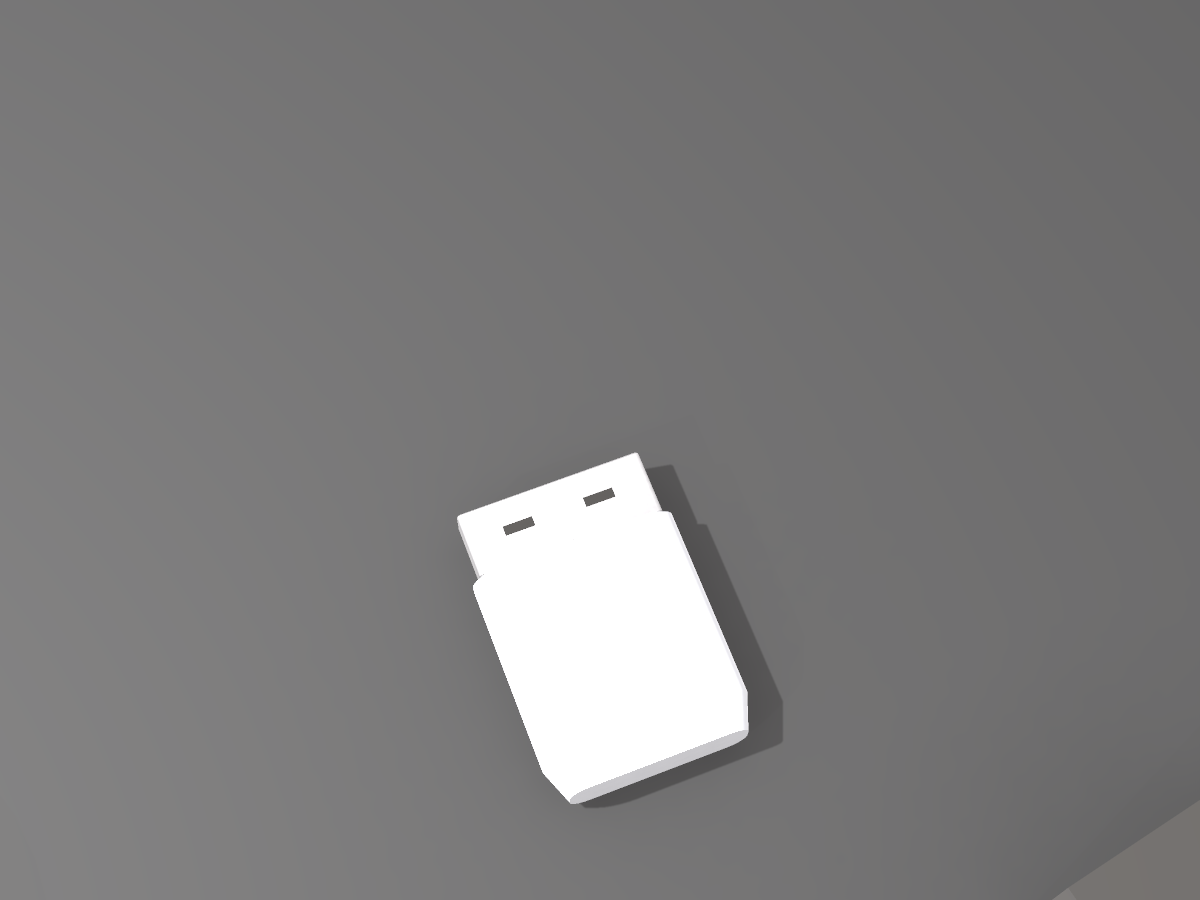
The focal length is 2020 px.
Input: How far off is the plug at (x=603, y=630) from whoever took this picture? I need it in centimetres. Answer in a sentence.
Output: The distance from the camera to the plug at (x=603, y=630) is 32.2 centimetres.
Input: How far is the plug at (x=603, y=630) to pixel (x=676, y=699)? I need it in centimetres. Answer in a sentence.
Output: The plug at (x=603, y=630) and pixel (x=676, y=699) are 1.6 centimetres apart.
Input: Can you tell how far pixel (x=676, y=699) is from the camera? I need it in centimetres. Answer in a sentence.
Output: The camera sees pixel (x=676, y=699) at a depth of 31.8 centimetres.
Input: Tell me the distance from the viewpoint to pixel (x=560, y=634). I need it in centimetres. Answer in a sentence.
Output: Looking through the camera, pixel (x=560, y=634) is about 32.2 centimetres away.
Input: does pixel (x=656, y=611) sit further than 60 centimetres away from the lens
Output: Nope.
Input: Tell me if pixel (x=194, y=396) is nearer to the camera than 20 centimetres.
Output: Nope.
Input: Let me know the depth of pixel (x=376, y=153). I need it in centimetres. Answer in a sentence.
Output: The distance from the camera to pixel (x=376, y=153) is 36.6 centimetres.
Input: Can you estimate how far pixel (x=427, y=848) is from pixel (x=194, y=396)? I need it in centimetres. Answer in a sentence.
Output: distance from pixel (x=194, y=396) to pixel (x=427, y=848) is roughly 8.9 centimetres
